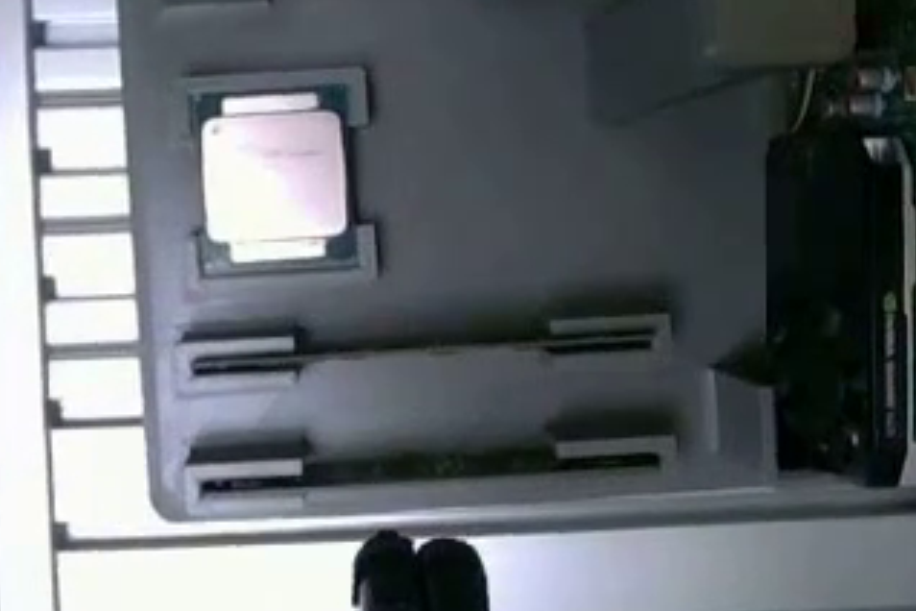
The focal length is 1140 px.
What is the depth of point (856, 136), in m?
0.284
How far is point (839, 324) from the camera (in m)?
0.293
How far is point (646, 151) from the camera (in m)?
0.350
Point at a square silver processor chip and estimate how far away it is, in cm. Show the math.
Pixel: (275, 171)
Edge pixels: (201, 189), (348, 179)
Size in pixels = √((348 - 201)² + (189 - 179)²) = 147 px
Real size ≈ 4.3 cm
Depth = focal length · real size / size in pixels = 1140 · 4.3 / 147 = 33.3 cm
